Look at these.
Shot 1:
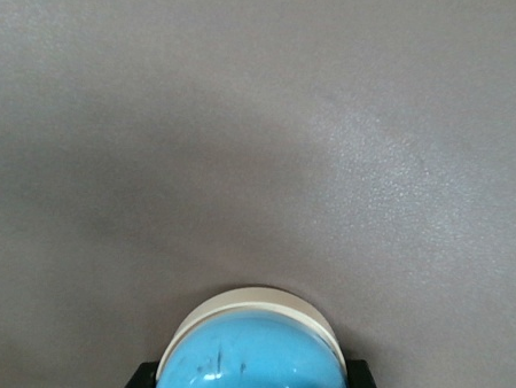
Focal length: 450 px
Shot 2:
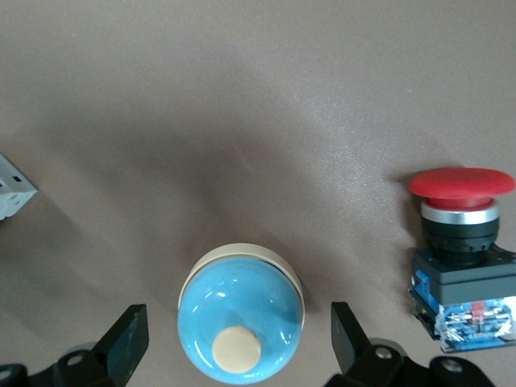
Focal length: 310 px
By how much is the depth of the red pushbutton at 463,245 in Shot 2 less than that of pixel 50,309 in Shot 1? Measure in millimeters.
25

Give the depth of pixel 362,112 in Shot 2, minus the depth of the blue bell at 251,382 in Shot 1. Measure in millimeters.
31

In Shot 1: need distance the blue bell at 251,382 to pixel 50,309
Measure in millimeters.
79

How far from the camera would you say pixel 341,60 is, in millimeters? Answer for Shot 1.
147

